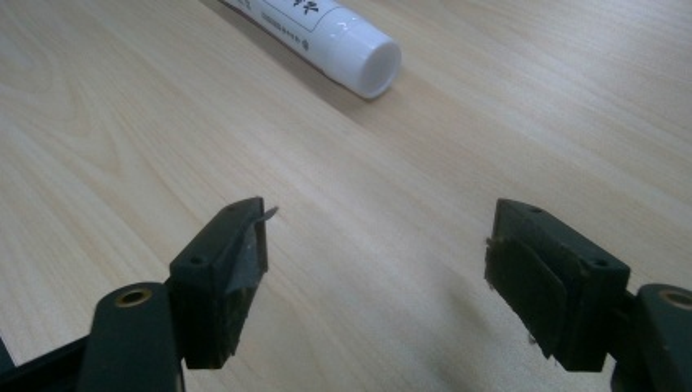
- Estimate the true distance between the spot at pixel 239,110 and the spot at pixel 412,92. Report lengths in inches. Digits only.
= 3.3
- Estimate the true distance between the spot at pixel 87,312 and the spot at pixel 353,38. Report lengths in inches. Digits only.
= 5.8
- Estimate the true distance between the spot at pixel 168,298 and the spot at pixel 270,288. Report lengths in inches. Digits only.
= 2.7
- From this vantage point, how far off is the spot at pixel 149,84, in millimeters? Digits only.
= 184
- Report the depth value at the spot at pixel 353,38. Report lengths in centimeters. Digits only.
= 15.0
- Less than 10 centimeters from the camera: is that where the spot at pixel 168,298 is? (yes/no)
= yes
